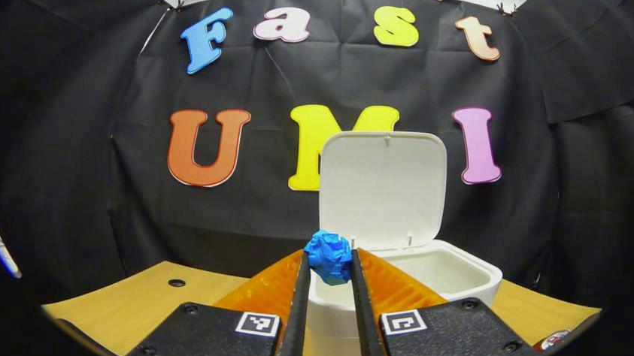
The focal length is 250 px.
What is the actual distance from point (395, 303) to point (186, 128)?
820 millimetres

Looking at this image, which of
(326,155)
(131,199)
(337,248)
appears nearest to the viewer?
(337,248)

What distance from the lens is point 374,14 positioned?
2.305 ft

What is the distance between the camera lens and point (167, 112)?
705 mm

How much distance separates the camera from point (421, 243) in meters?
0.320

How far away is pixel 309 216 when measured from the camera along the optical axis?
0.679m

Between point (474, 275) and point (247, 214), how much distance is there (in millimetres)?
600

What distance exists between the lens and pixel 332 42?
72.3 centimetres

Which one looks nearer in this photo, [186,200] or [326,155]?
[326,155]

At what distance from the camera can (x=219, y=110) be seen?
72.5cm

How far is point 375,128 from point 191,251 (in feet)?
2.410

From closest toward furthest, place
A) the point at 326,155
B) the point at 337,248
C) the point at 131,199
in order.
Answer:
the point at 337,248 < the point at 326,155 < the point at 131,199

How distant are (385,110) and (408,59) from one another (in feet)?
0.818

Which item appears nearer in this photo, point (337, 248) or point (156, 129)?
point (337, 248)

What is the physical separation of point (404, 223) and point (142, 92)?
0.947m

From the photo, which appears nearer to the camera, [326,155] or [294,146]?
[326,155]

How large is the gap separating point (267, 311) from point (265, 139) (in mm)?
674

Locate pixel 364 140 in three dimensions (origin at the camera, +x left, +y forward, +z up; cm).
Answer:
(-6.2, 30.6, 5.6)

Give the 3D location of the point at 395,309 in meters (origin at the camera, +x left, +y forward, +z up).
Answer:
(-0.029, 0.077, -0.059)

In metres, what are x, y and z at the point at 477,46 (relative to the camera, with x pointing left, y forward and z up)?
(-0.630, 0.651, 0.565)

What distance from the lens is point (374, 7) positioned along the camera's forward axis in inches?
27.71

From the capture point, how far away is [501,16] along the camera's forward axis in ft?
1.899

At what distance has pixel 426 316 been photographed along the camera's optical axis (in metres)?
0.063
